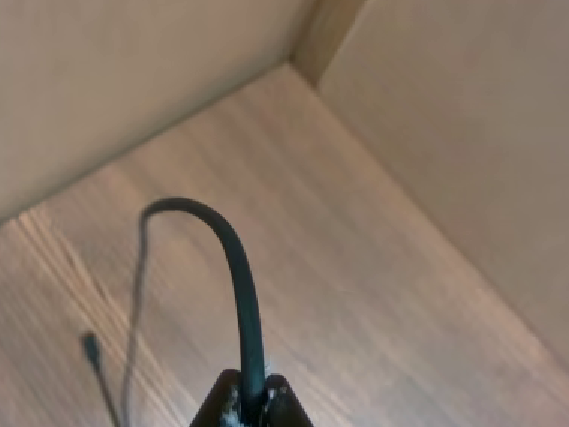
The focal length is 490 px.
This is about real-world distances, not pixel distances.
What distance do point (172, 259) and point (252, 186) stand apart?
0.135 m

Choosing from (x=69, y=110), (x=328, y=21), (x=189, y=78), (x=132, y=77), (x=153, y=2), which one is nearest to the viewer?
(x=153, y=2)

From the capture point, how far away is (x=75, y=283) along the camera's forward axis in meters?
0.489

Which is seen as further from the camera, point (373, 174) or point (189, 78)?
point (373, 174)

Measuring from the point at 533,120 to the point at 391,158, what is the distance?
19.5cm

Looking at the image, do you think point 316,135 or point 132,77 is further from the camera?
point 316,135

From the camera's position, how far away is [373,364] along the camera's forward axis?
54.6 cm

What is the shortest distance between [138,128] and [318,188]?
0.230m

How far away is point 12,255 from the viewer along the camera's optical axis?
48.3 cm

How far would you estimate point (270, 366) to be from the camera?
512 millimetres

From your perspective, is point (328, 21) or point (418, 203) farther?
point (418, 203)

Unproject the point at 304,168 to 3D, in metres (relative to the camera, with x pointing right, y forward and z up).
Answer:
(0.025, 0.626, 0.057)

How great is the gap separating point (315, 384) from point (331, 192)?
23.5cm

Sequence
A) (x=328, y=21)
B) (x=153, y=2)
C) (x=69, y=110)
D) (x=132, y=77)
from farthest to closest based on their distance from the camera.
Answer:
(x=328, y=21), (x=132, y=77), (x=69, y=110), (x=153, y=2)

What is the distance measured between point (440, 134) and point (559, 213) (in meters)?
0.149

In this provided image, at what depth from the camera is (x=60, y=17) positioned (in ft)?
1.117

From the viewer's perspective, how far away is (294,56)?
0.684m

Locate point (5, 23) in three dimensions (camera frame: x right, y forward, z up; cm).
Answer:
(-18.4, 31.1, 12.5)

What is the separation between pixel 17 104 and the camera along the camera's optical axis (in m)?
0.382

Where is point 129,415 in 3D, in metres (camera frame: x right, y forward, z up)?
(-0.149, 0.455, -0.194)

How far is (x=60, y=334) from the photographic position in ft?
1.528

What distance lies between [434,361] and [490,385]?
2.92 inches

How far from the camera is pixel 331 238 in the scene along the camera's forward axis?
595 mm
